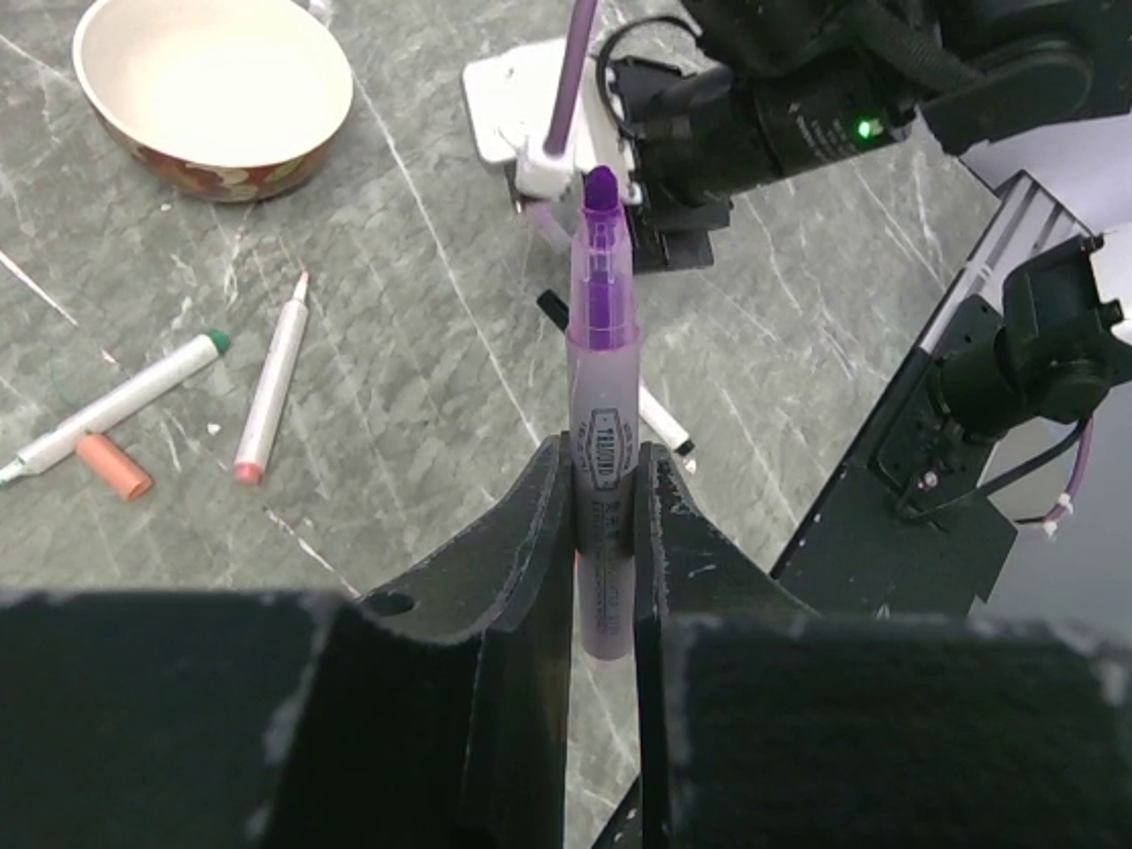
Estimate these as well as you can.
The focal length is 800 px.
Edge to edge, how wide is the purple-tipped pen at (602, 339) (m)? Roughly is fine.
0.01 meters
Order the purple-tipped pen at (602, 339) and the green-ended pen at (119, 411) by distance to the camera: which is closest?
the purple-tipped pen
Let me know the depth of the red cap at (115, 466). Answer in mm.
333 millimeters
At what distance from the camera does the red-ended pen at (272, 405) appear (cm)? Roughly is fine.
37 centimeters
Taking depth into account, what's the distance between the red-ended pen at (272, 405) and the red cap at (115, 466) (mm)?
67 millimeters
